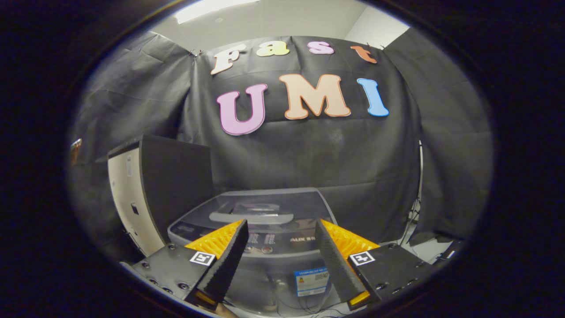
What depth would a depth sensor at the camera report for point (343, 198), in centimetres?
62.9
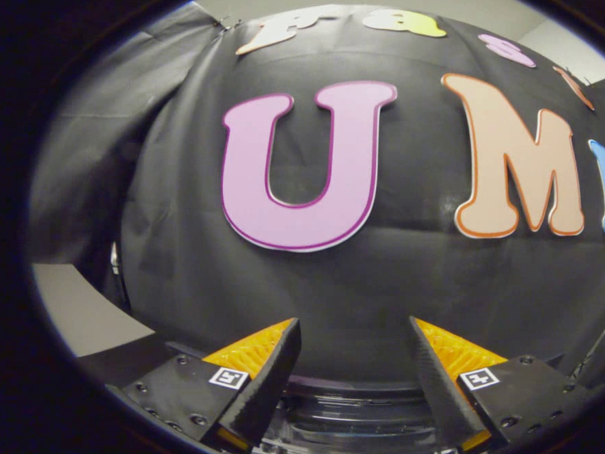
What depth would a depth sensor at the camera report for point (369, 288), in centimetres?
27.7
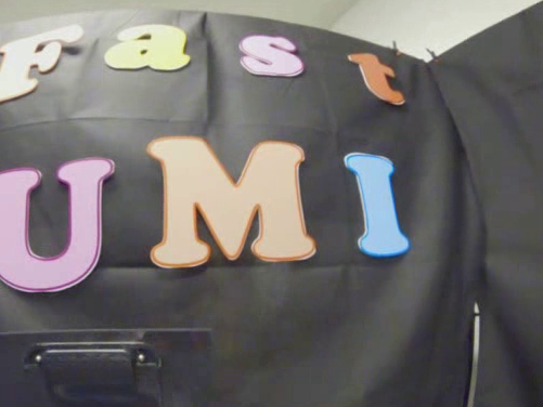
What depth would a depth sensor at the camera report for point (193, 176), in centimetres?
66.3
